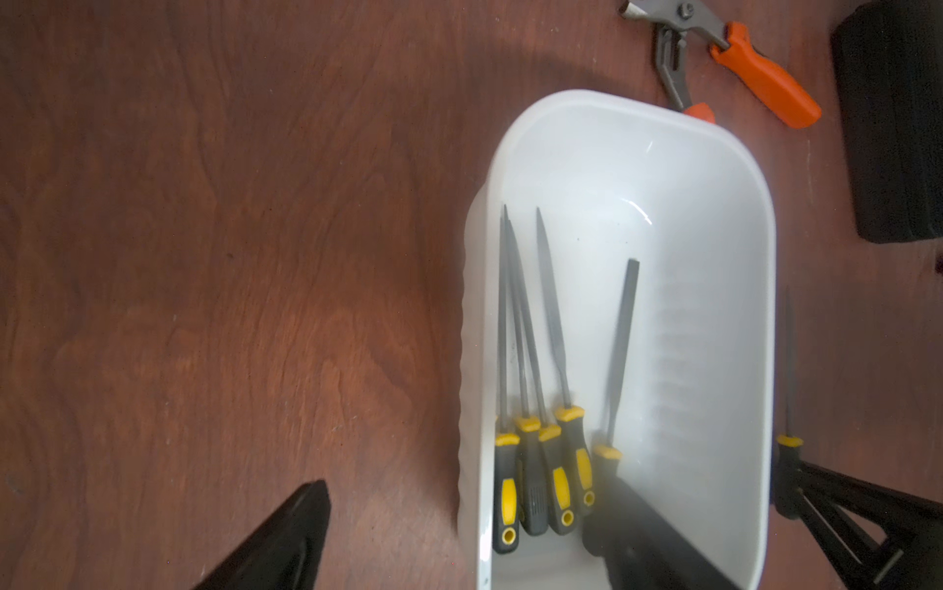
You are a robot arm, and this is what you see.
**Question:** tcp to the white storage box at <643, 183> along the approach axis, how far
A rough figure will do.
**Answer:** 0.17 m.

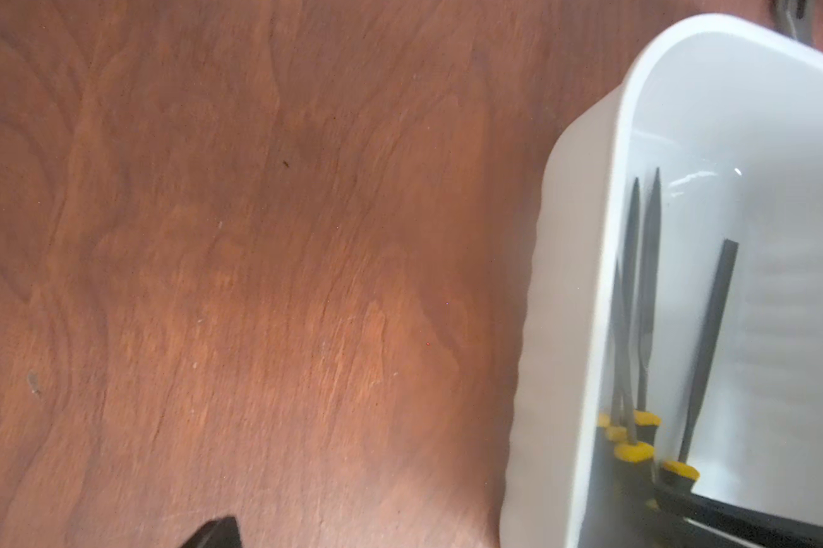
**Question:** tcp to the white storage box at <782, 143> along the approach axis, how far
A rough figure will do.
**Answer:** 0.16 m.

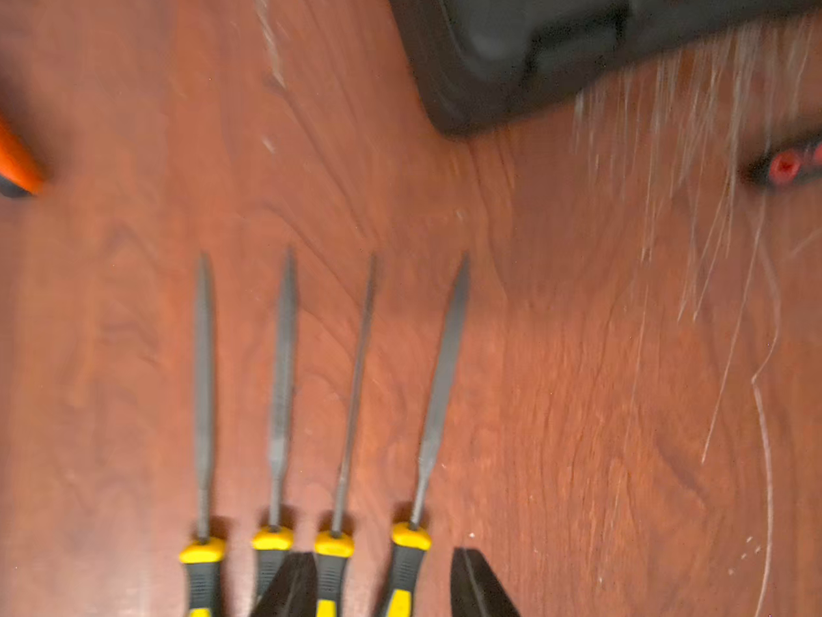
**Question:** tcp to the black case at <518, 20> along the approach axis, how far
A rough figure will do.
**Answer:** 0.10 m.

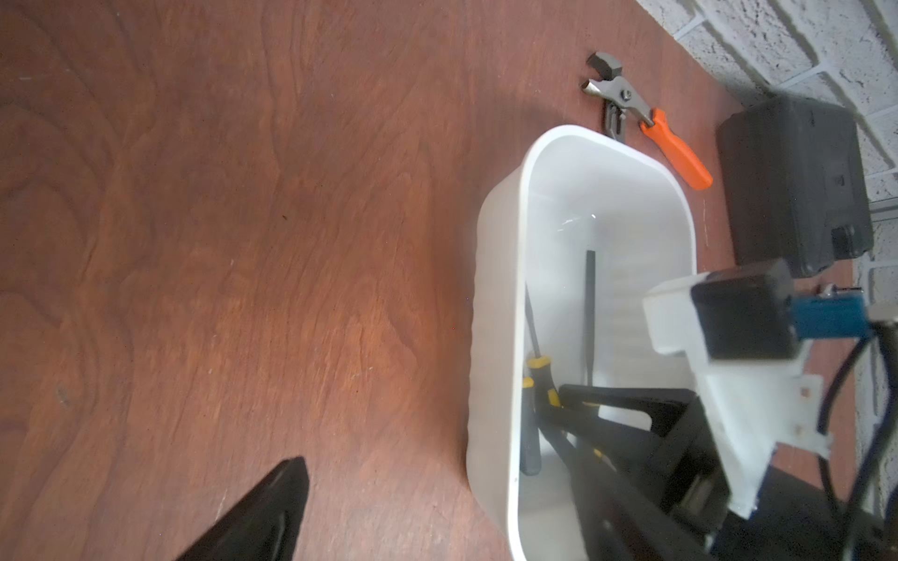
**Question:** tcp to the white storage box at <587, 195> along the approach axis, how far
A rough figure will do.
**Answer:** 0.20 m.

